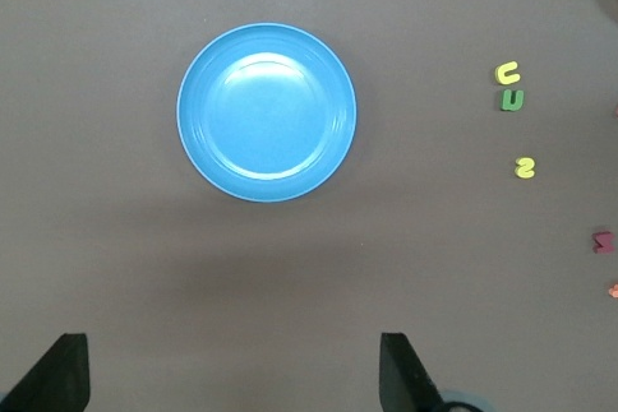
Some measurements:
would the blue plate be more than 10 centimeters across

Yes

